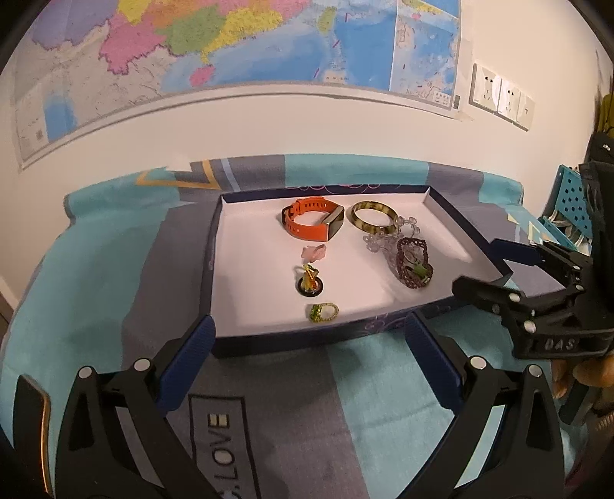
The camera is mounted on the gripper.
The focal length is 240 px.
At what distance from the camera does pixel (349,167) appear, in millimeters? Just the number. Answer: 347
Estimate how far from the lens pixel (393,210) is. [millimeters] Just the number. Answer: 306
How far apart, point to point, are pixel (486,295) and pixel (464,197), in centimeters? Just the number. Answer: 39.3
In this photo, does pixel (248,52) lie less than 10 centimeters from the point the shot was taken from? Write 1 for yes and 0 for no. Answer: 0
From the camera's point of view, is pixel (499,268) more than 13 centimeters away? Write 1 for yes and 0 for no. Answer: 1
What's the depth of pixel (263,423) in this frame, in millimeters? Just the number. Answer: 117
